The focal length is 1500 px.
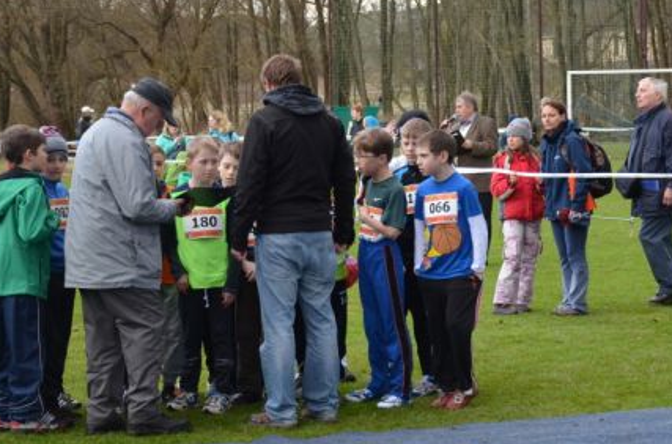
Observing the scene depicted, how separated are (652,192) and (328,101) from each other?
24285 millimetres

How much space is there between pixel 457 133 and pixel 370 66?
62.1 feet

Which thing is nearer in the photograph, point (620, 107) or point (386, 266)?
point (386, 266)

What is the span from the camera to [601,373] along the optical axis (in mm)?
9687

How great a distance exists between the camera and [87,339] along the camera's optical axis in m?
8.19

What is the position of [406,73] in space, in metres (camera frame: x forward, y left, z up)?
(32.74, -1.54, 3.24)

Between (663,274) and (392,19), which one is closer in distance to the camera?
(663,274)

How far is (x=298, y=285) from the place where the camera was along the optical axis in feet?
27.3

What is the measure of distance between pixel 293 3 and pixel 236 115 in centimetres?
486

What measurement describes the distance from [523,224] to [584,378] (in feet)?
11.2

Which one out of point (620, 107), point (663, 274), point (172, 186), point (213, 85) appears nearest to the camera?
point (172, 186)

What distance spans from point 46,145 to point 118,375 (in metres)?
1.35

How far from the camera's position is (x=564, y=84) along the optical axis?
3290cm

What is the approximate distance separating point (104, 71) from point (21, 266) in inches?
1700

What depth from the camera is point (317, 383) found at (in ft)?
27.5

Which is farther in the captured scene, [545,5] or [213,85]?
[213,85]

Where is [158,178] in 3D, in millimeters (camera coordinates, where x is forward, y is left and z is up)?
(8985, 1056, 257)

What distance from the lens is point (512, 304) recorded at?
13067 millimetres

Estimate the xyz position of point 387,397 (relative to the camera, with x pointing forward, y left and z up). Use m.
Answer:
(8.79, -0.30, -1.03)

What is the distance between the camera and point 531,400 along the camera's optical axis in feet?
29.0

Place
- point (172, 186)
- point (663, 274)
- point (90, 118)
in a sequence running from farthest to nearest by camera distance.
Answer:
point (90, 118) → point (663, 274) → point (172, 186)

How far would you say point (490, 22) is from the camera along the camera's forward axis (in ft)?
106

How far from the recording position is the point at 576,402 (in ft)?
28.6
